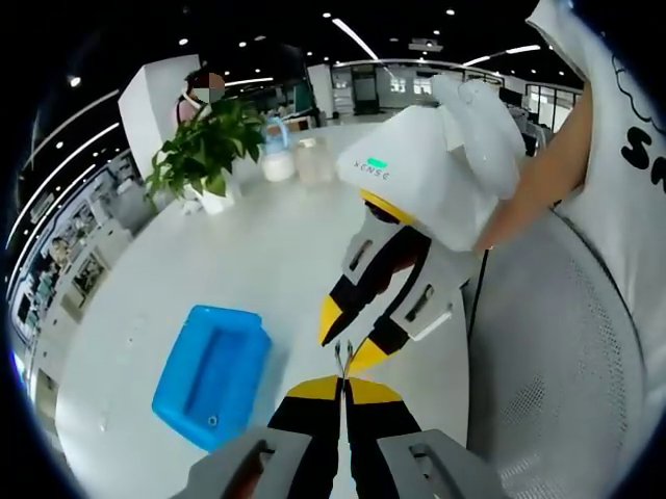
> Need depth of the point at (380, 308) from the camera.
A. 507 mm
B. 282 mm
B
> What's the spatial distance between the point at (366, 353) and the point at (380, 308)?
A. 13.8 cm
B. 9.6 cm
A
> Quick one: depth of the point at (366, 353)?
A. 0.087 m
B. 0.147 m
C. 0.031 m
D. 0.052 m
B
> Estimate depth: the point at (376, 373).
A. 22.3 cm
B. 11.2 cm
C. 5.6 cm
A
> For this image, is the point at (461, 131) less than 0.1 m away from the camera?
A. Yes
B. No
A
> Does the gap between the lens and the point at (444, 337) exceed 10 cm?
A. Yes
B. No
A
